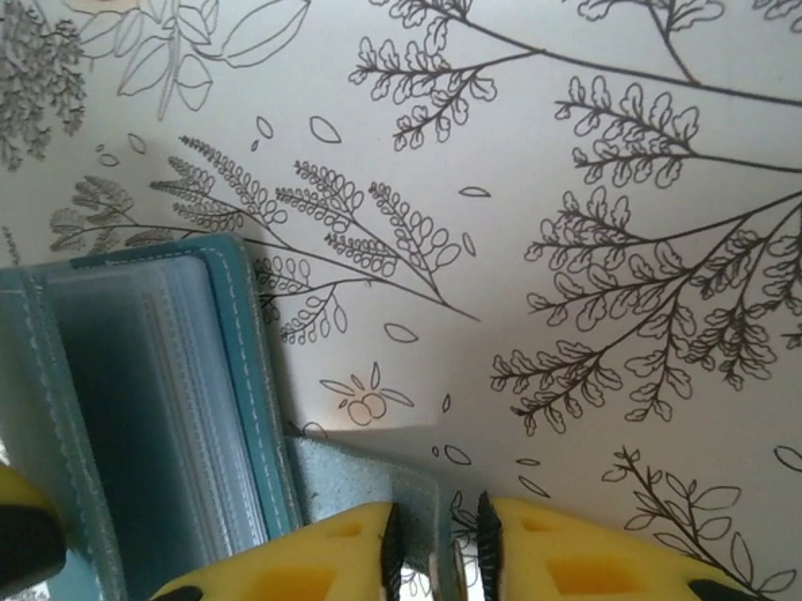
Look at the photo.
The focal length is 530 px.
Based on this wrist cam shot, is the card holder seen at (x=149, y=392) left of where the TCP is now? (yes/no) Yes
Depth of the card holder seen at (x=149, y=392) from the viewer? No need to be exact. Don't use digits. Ninety millimetres
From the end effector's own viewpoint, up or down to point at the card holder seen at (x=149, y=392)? Up
